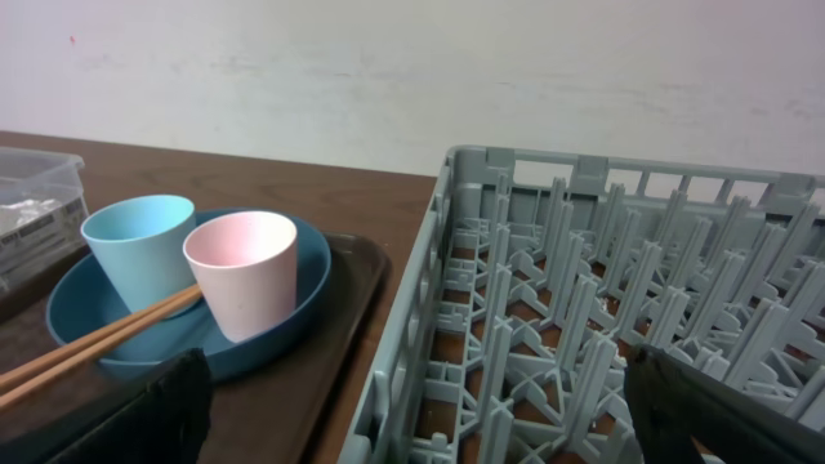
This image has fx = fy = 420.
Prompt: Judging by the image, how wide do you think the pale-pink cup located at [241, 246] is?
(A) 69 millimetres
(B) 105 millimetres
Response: A

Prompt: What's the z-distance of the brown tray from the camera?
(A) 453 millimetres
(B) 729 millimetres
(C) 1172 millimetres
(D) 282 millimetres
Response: D

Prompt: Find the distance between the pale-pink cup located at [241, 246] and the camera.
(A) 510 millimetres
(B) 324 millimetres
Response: B

